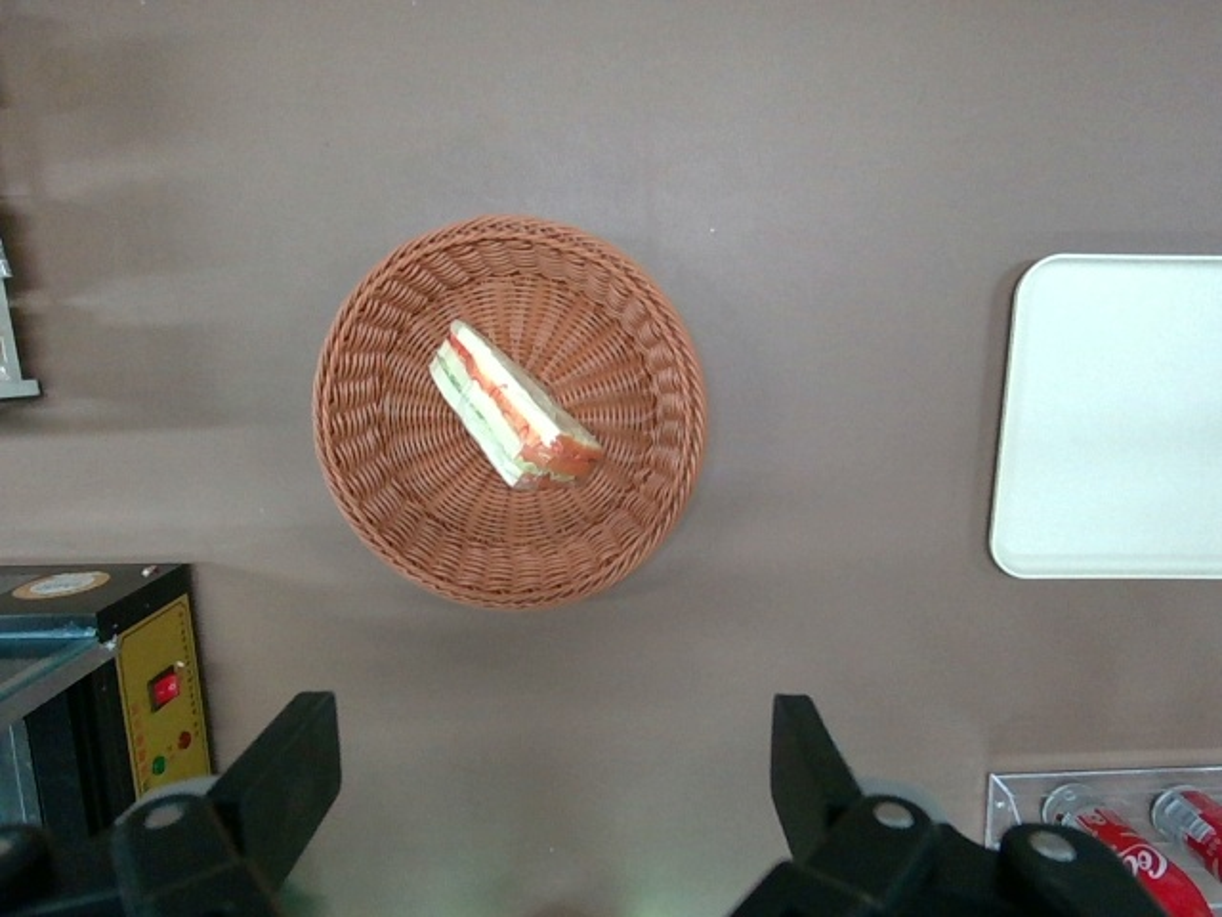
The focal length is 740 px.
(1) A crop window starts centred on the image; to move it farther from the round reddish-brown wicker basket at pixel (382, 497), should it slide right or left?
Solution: right
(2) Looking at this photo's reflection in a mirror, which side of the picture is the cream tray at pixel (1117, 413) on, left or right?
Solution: left
